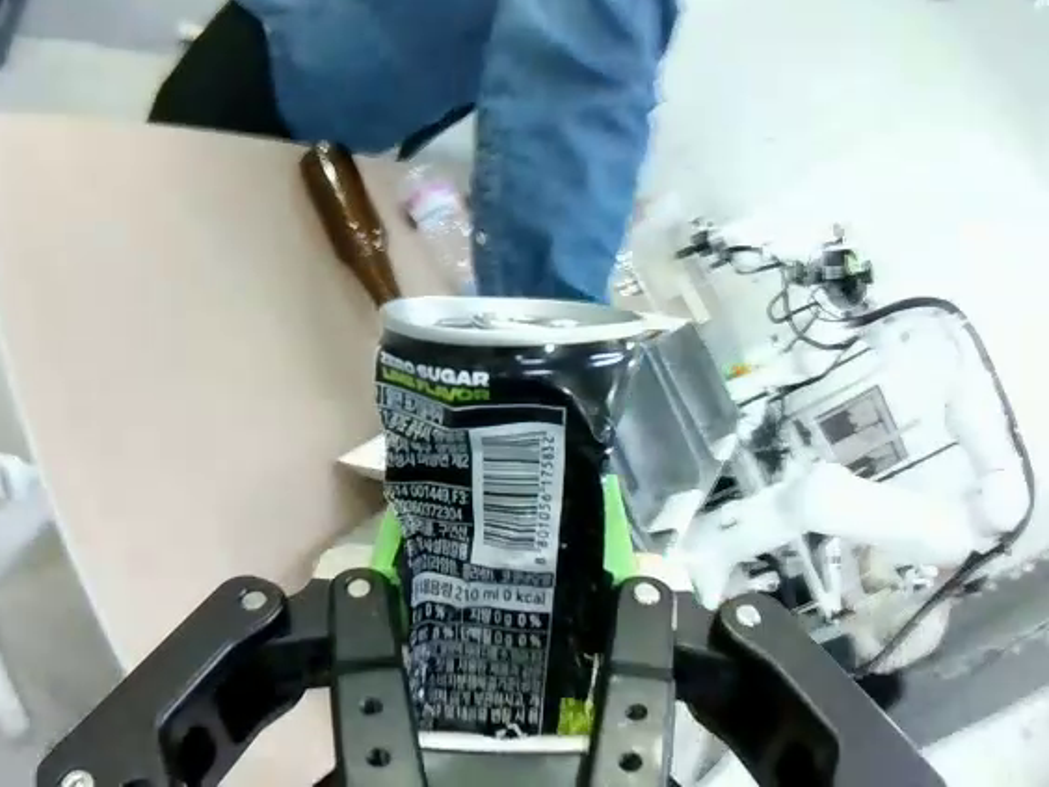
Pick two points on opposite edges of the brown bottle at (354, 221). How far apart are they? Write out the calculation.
Real size ≈ 5.5 cm
Opposite edges: (328, 233), (376, 212)
Size in pixels = √((376 - 328)² + (233 - 212)²) = 52 px
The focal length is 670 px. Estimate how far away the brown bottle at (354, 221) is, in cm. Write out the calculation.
Depth = focal length · real size / size in pixels = 670 · 5.5 / 52 = 70.9 cm
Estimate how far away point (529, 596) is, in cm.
11.7
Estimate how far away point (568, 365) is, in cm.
10.7
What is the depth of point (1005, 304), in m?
2.565
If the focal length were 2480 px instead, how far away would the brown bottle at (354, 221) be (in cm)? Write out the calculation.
Depth = focal length · real size / size in pixels = 2480 · 5.5 / 52 = 262.3 cm
